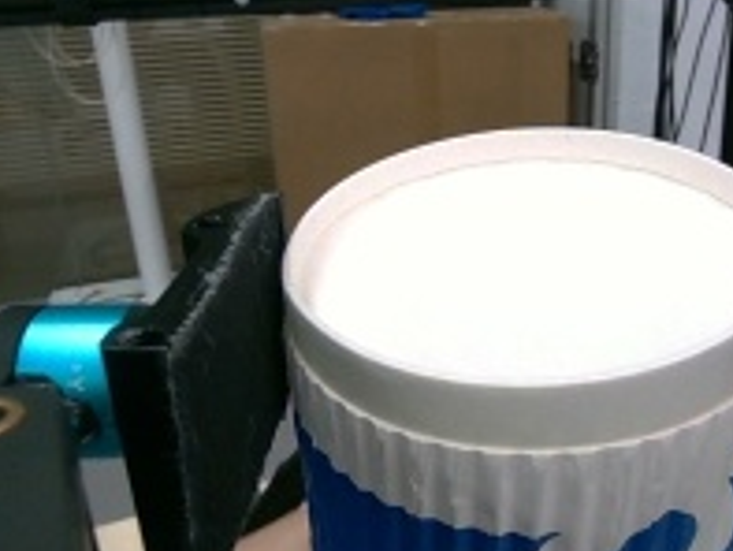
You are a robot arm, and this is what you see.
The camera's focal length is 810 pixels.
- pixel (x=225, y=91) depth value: 237.5 cm
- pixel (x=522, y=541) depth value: 7.8 cm
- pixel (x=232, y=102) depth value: 239.1 cm
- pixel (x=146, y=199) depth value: 213.0 cm
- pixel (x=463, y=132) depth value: 194.7 cm
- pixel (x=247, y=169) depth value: 249.5 cm
